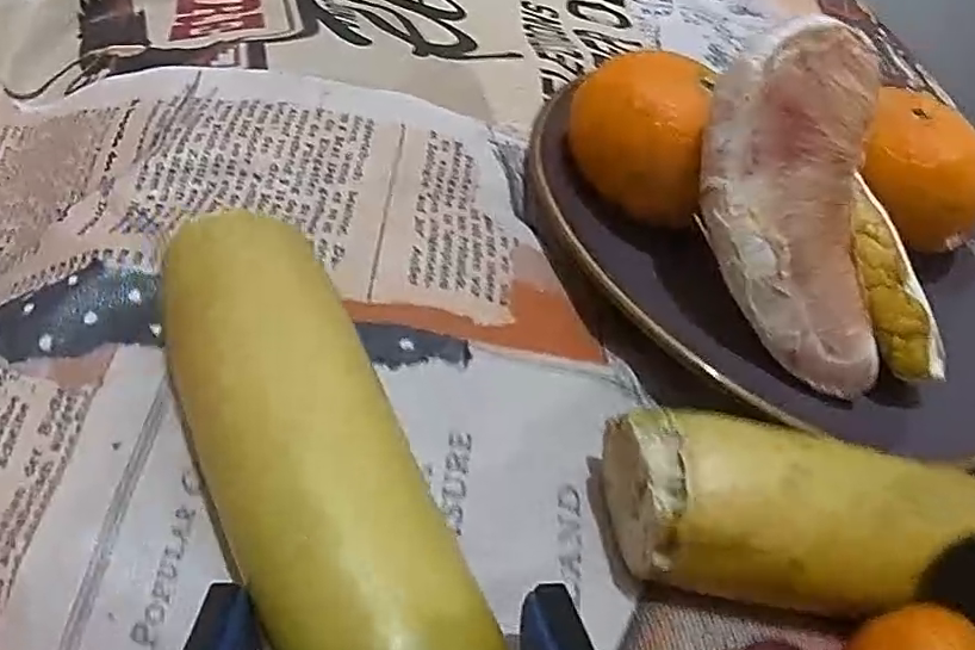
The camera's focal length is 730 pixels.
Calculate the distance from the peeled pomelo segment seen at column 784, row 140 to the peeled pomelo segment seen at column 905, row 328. 6.4 cm.
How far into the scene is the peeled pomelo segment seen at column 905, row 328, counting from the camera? 16.7 cm.
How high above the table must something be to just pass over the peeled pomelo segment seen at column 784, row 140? 8.0 cm.
